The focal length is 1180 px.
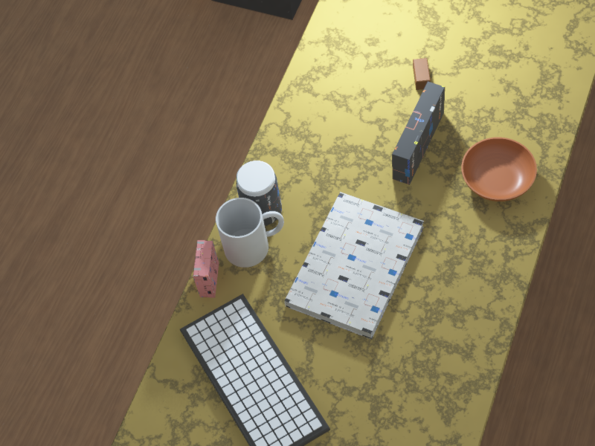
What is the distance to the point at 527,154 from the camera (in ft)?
7.236

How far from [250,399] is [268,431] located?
6.7cm

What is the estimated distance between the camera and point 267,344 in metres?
2.068

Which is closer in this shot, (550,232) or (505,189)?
(505,189)

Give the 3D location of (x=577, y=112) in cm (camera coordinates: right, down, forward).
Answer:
(53.9, -21.3, 228.0)

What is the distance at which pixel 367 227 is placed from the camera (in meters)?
2.163

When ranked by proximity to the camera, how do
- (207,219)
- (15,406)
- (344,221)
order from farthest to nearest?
(207,219)
(15,406)
(344,221)

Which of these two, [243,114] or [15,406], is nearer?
[15,406]

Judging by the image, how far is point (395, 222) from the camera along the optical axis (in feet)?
7.099

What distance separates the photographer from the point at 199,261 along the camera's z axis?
208.7 cm

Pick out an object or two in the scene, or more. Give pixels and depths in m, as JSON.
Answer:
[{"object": "mug", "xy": [243, 223], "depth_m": 2.188}, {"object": "book", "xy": [355, 264], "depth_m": 2.126}]

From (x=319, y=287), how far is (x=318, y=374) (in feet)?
0.522

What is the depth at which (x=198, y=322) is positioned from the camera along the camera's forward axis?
2105mm

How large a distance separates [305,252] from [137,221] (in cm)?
106.4

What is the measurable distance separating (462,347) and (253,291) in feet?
1.267

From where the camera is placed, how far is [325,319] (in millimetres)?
2095

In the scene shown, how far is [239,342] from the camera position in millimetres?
2076

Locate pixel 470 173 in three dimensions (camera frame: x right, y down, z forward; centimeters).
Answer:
(32.4, -9.3, 221.5)
